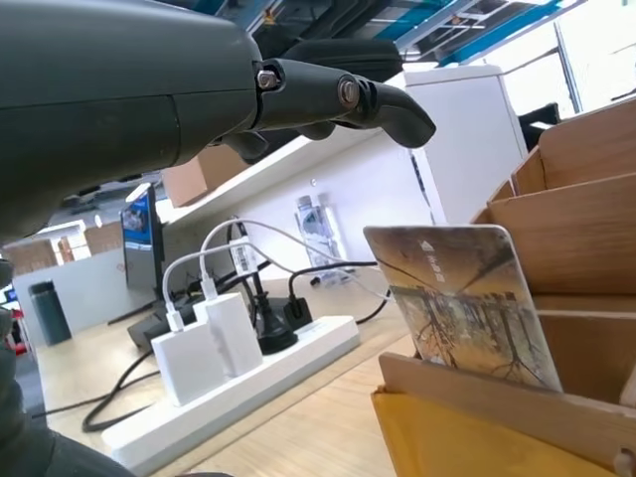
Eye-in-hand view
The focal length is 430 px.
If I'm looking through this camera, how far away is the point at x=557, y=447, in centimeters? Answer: 11.4
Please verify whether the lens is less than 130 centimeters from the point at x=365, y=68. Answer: yes
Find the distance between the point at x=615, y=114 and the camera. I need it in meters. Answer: 0.208
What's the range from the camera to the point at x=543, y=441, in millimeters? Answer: 117
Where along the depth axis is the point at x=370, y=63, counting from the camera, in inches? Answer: 23.5
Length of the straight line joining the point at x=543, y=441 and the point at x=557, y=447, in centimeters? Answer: 0.4
